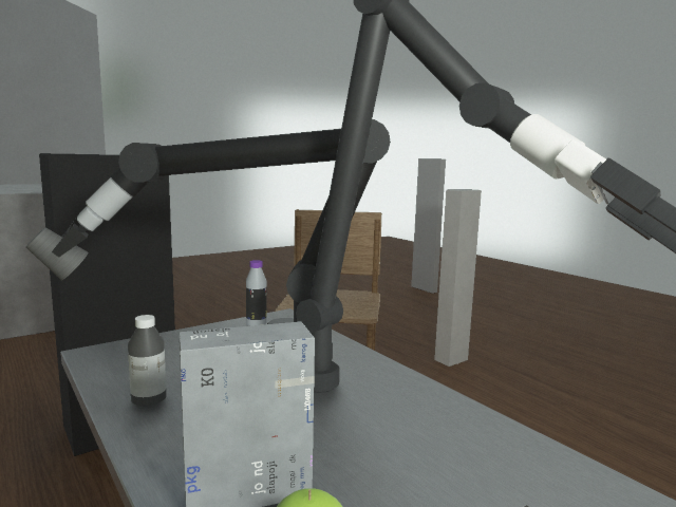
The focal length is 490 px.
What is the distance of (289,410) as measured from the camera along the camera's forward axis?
573mm

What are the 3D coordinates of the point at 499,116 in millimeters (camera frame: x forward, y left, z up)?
(671, -220, 187)

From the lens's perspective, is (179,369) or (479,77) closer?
(479,77)

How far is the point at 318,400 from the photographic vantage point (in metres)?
0.845

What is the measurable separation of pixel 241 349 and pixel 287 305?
1.616m

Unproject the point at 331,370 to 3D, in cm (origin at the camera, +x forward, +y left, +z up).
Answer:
(88.5, 1.2, -21.0)

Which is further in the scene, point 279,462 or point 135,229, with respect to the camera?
point 135,229

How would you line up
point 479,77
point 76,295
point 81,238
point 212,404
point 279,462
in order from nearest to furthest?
point 212,404
point 279,462
point 479,77
point 81,238
point 76,295

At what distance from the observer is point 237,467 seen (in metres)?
0.565

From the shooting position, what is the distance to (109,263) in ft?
5.771

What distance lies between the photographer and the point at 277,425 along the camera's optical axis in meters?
0.572

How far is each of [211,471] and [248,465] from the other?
1.64 inches

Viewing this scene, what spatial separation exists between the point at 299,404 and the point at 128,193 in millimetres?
642

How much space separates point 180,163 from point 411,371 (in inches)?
24.25

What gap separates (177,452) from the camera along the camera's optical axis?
2.260 ft

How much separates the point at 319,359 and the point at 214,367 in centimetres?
36.1

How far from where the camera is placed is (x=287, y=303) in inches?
85.75

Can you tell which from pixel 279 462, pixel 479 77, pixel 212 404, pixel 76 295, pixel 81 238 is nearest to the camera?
pixel 212 404

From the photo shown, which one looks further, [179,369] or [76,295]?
[76,295]

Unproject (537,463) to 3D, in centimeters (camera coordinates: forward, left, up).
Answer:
(68.6, -27.8, -29.3)

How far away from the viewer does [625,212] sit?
0.627 metres

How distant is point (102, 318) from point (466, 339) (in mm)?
1838

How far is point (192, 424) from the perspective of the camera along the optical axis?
0.538m
